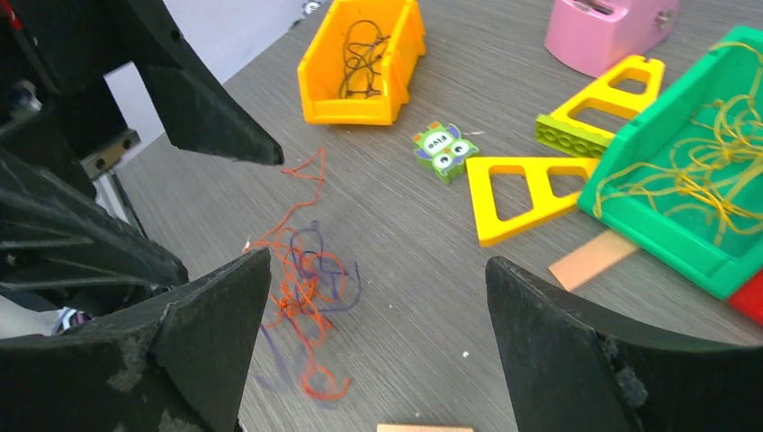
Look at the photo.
Left of the end effector or right of it, where's the wooden block at pixel (605, 251)? Answer: right
